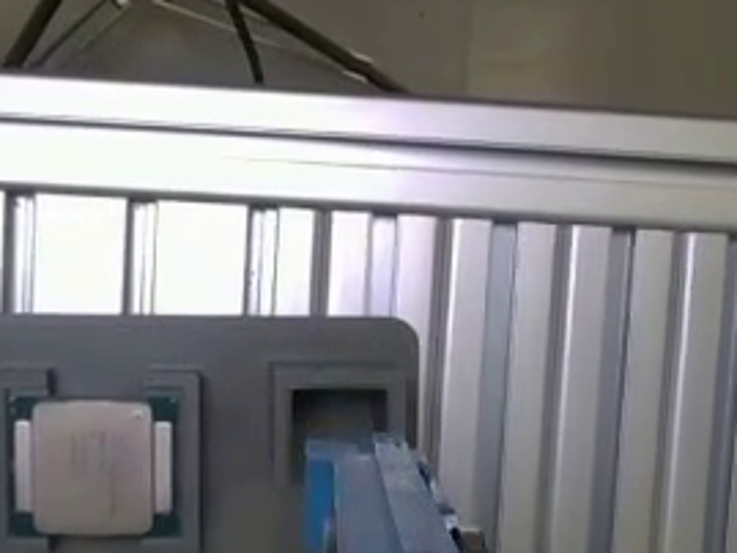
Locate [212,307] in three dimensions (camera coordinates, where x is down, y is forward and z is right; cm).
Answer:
(1.1, 35.1, -5.2)

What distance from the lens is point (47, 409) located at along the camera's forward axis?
32.5 centimetres

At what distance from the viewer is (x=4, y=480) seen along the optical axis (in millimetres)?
332

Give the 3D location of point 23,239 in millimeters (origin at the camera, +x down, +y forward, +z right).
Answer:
(-12, 348, -113)

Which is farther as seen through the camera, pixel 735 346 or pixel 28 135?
pixel 735 346

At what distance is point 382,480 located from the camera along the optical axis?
19.2 cm

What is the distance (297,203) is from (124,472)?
103 millimetres

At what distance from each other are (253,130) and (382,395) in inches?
3.79

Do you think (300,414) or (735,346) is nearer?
(300,414)

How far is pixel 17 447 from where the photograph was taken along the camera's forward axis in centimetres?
32.6

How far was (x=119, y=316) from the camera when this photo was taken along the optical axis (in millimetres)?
342

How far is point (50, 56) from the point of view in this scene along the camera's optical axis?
1112mm

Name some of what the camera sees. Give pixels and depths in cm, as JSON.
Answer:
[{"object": "small square chip", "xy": [94, 469], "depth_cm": 32.7}]

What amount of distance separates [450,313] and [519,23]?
91.1 cm

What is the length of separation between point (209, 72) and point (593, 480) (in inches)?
33.93

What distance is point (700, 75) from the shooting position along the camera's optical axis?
4.051 ft

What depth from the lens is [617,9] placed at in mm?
1226
